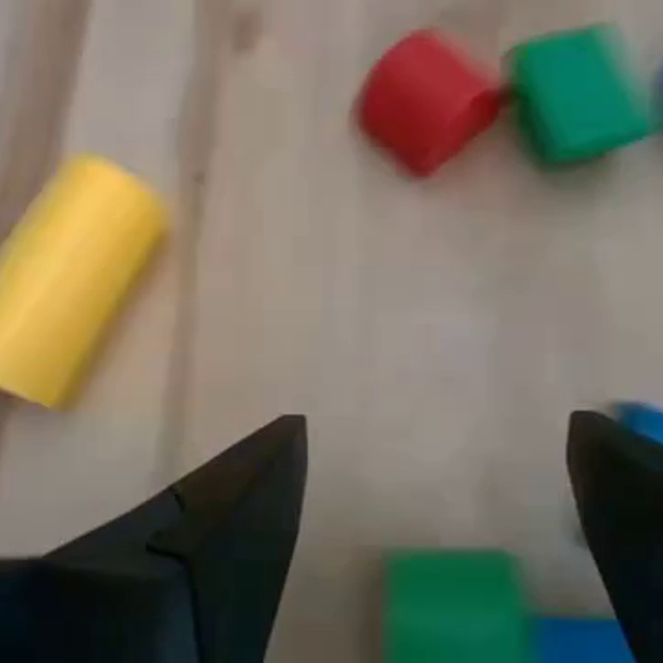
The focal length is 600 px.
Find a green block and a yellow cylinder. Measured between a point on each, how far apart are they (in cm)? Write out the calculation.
Green block: at (579, 98), depth ≈ 16.6 cm
Yellow cylinder: at (23, 337), depth ≈ 14.1 cm
Difference in the image plane ≈ 15.5 cm
Depth difference = 16.6 − 14.1 = 2.5 cm
Straight-line distance = √(difference in the image plane² + depth difference²) = √(15.5² + 2.5²) = 15.7 cm
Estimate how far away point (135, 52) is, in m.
0.20
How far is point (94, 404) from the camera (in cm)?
15.8
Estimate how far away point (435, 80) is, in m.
0.17
